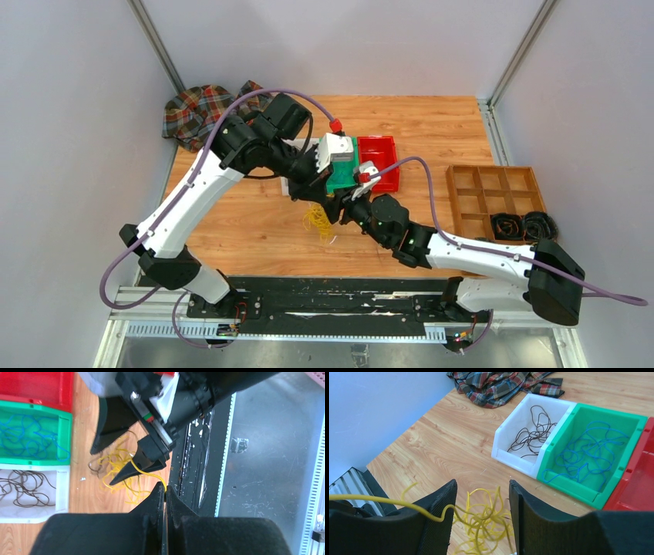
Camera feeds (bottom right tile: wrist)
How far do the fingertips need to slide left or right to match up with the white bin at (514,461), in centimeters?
It comes to 6.0 centimeters right.
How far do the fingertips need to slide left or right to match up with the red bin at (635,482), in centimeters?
It comes to 27.7 centimeters right.
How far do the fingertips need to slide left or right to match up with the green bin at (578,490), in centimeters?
It comes to 16.1 centimeters right.
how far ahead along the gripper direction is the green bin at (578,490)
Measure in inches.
The green bin at (578,490) is 2.7 inches ahead.
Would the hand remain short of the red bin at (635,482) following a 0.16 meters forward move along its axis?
no
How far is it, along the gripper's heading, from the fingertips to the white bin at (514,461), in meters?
Estimated 0.152 meters.
